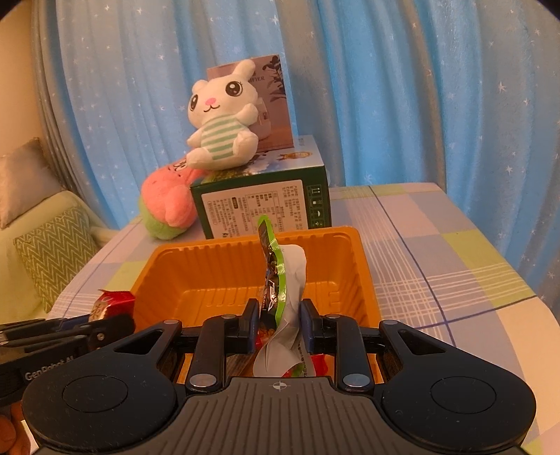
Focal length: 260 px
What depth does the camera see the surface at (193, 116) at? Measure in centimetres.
38.0
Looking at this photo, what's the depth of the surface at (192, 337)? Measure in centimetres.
8.5
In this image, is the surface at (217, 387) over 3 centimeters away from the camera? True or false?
True
